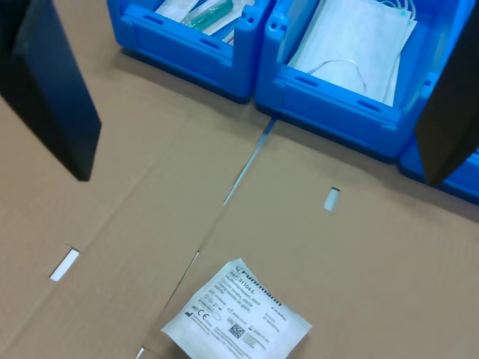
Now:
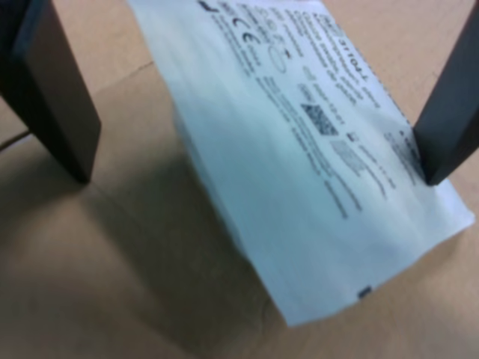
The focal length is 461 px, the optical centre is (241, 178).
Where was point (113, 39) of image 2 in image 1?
[146, 280]
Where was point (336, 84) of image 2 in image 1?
[241, 305]
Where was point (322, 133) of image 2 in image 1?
[238, 337]
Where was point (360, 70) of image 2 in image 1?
[250, 288]
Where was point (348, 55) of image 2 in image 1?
[244, 285]
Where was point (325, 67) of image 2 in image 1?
[236, 299]
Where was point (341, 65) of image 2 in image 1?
[242, 292]
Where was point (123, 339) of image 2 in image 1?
out of view
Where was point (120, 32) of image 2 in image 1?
[148, 275]
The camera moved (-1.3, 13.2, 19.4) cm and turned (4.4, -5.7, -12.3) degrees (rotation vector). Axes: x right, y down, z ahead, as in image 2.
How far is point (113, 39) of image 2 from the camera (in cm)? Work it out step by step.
Same point in image 1: (146, 280)
Lens distortion: small
With the camera's turn undone = (146, 280) rotated by (-4.4, 5.7, 12.3) degrees = (168, 298)
Disparity in y = 298 − 39 = 259 px
Pixels from centre = 298 − 178 = 120 px
Depth = (focal length × move down − pixels from centre × move ahead) / disparity = (461 × 13.2 − 120 × 19.4) / 259 = (6085.2 − 2328) / 259 = 3757.2 / 259 = 14.5 cm
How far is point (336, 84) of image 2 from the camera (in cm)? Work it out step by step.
Same point in image 1: (241, 305)
Lens distortion: small
With the camera's turn undone = (241, 305) rotated by (-4.4, 5.7, 12.3) degrees = (256, 346)
Disparity in y = 346 − 84 = 262 px
Pixels from centre = 346 − 178 = 168 px
Depth = (focal length × move down − pixels from centre × move ahead) / disparity = (461 × 13.2 − 168 × 19.4) / 262 = (6085.2 − 3259.2) / 262 = 2826 / 262 = 10.8 cm
